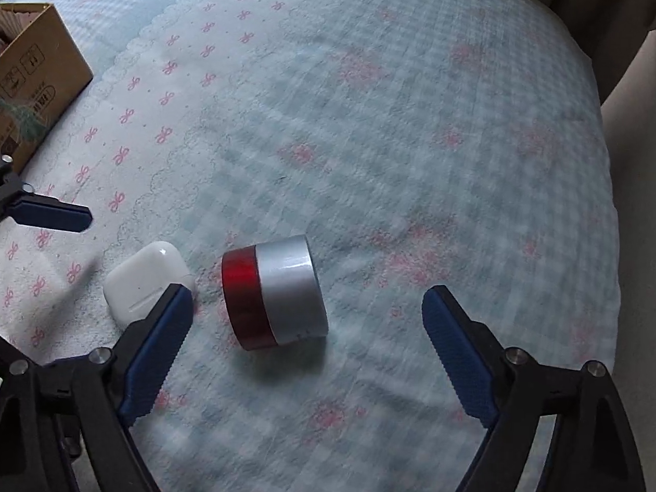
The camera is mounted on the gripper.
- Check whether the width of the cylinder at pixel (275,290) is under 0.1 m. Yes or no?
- Yes.
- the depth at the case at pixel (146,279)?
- 16.1 cm.
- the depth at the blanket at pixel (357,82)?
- 23.8 cm.
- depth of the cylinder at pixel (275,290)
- 13.2 cm.
